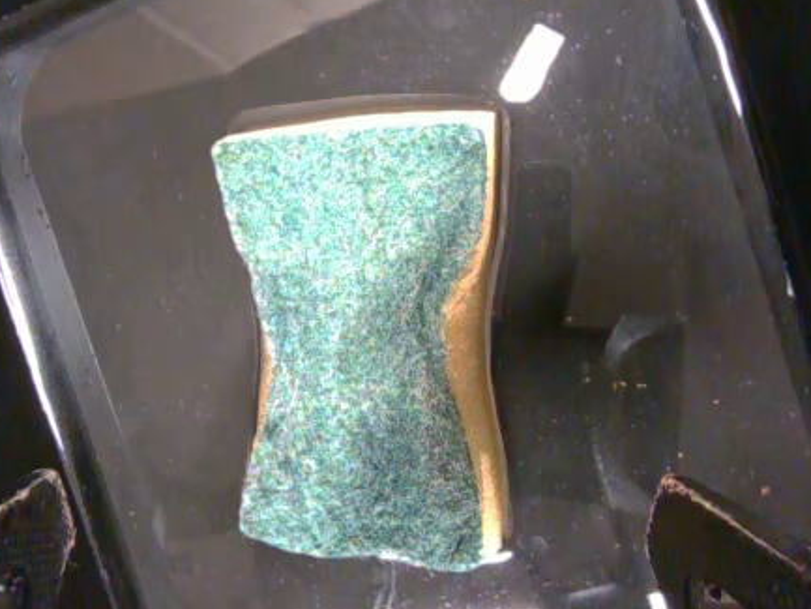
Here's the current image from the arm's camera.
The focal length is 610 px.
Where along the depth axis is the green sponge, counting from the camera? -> approx. 12.0 cm
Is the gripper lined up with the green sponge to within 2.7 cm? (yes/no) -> yes
